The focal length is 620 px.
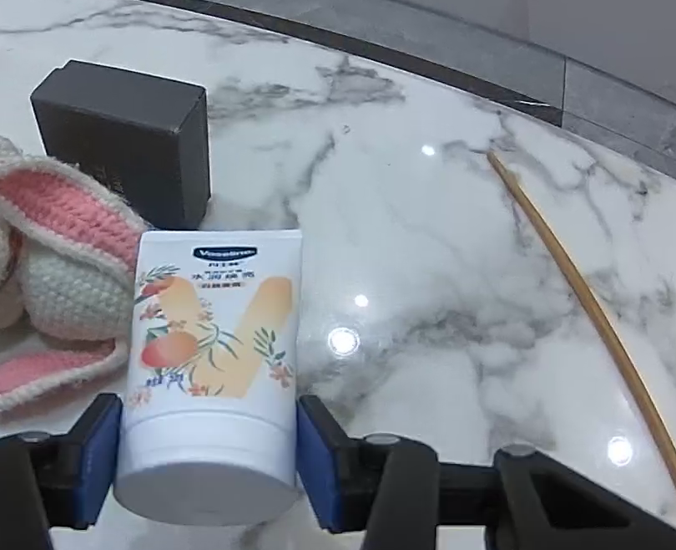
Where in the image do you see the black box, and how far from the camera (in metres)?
(125, 142), 0.246 metres

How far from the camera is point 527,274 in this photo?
312 mm

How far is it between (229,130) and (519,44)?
3.390ft

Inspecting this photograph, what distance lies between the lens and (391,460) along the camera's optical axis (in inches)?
3.80

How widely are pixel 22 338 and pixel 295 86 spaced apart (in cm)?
22.3

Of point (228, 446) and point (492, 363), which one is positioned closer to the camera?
point (228, 446)

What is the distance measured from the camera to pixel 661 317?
1.013ft

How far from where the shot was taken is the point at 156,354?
13.2 cm

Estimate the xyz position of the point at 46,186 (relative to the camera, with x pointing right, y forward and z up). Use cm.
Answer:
(-11.0, 21.8, 3.4)

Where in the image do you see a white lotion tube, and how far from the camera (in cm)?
[213,351], 13.2 cm

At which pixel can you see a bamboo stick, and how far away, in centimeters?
(606, 329), 29.3 centimeters

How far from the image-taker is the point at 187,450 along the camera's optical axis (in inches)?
4.57

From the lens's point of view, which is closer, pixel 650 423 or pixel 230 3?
pixel 650 423

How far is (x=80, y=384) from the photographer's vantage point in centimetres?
23.4

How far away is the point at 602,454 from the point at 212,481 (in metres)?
0.206

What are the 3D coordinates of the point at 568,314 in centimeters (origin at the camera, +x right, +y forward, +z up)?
(11.7, 30.1, -2.0)

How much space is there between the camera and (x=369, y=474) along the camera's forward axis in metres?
0.104

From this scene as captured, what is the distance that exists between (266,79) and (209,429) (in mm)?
300

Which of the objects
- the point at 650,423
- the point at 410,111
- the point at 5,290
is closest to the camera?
the point at 5,290

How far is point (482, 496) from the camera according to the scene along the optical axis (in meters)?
0.094
